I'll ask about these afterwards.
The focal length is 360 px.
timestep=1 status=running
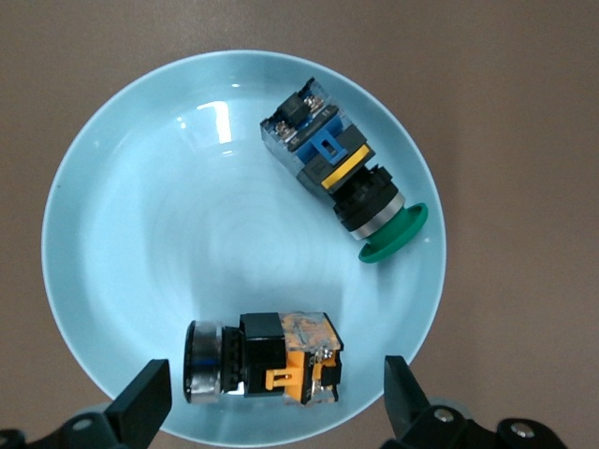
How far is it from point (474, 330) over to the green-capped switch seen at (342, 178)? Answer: 0.117m
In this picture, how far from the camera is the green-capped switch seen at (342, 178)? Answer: 0.148m
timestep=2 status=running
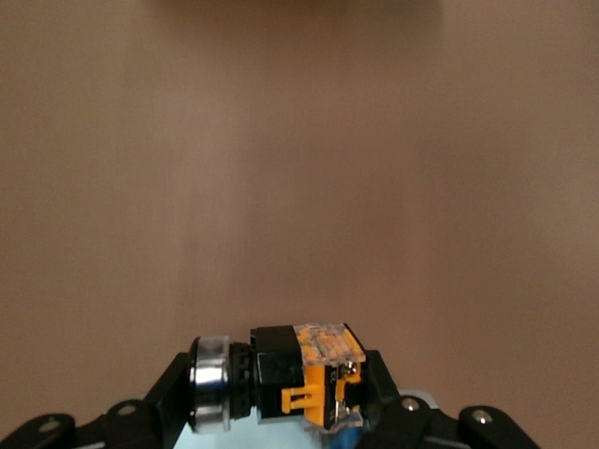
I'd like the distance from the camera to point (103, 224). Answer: 0.228m
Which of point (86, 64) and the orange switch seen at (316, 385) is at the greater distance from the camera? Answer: point (86, 64)
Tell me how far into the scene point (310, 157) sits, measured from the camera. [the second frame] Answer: 0.263m
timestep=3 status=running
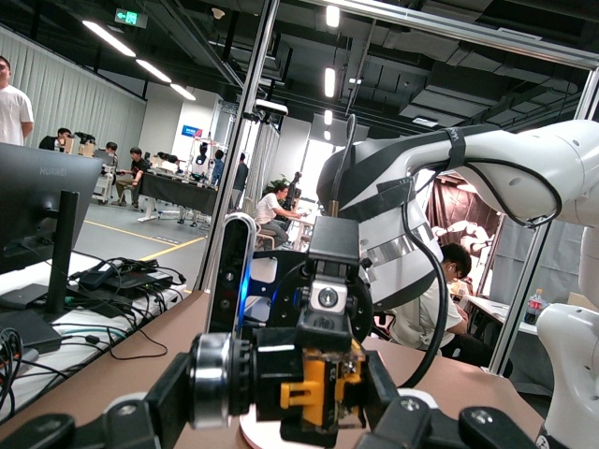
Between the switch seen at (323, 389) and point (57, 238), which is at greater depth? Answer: point (57, 238)
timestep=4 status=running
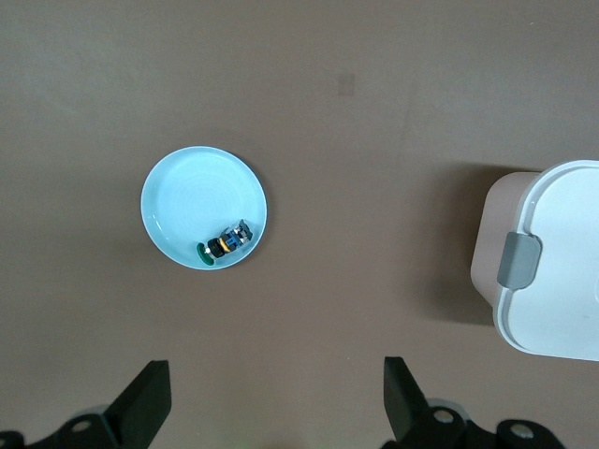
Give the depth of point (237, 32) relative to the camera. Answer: 0.488m
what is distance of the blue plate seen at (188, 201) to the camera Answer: 0.543m
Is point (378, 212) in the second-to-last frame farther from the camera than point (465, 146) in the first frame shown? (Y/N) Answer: Y
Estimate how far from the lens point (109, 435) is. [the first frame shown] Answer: 0.098m
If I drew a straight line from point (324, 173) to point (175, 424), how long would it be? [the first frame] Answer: 0.138m
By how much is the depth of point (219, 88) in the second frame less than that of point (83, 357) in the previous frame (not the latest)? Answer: 0.525m
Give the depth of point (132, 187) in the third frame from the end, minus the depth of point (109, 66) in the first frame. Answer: 0.062m
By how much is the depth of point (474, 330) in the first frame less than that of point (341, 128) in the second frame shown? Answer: 0.080m
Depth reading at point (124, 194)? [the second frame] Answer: 0.235m
